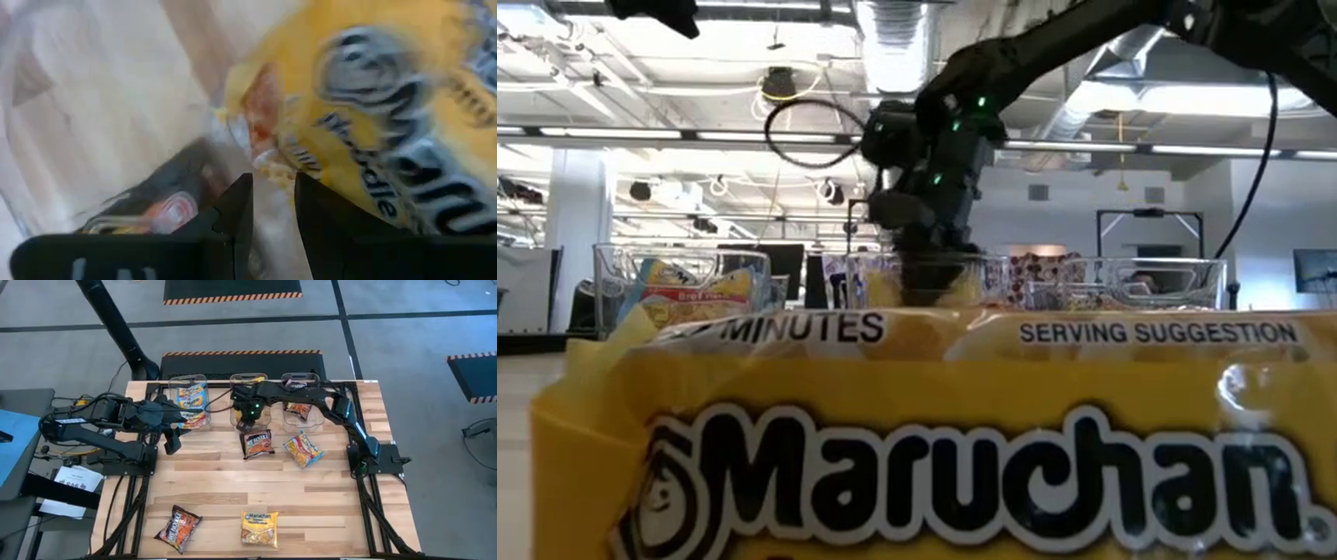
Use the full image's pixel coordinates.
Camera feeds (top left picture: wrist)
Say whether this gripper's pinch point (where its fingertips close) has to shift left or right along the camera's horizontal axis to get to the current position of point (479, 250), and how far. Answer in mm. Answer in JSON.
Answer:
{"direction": "right", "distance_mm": 21}

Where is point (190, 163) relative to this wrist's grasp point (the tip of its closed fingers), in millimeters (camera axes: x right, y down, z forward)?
(-48, -5, 45)

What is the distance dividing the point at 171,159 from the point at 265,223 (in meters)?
0.07

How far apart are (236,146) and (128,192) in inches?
3.21

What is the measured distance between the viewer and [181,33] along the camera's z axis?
152 mm

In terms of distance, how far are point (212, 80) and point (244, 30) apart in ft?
0.11

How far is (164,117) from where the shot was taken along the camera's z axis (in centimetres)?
16.0

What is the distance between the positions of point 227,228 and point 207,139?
10.1 cm

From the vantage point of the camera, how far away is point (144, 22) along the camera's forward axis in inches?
6.03

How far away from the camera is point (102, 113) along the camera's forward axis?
164 mm

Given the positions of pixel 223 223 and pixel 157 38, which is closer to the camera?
pixel 223 223

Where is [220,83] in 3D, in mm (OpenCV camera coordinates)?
(-19, -35, 152)

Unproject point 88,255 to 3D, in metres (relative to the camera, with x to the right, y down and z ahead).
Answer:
(-0.023, 0.016, 0.035)

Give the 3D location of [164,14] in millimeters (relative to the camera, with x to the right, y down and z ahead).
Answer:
(-53, -77, 151)

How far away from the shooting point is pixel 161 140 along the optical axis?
0.16 meters

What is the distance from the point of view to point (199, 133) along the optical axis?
6.22 inches

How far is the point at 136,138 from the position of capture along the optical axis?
16.4 centimetres

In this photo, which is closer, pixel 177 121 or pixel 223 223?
pixel 223 223

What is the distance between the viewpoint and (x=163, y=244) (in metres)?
0.03

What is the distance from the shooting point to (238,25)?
0.15 meters

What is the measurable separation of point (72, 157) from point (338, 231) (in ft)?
0.60

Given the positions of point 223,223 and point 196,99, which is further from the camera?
point 196,99

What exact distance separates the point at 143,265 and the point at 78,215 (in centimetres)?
18.2

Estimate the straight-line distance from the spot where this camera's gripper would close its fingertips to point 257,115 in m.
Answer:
0.04

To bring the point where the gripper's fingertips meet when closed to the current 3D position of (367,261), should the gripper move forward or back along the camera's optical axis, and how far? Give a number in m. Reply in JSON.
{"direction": "back", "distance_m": 0.059}
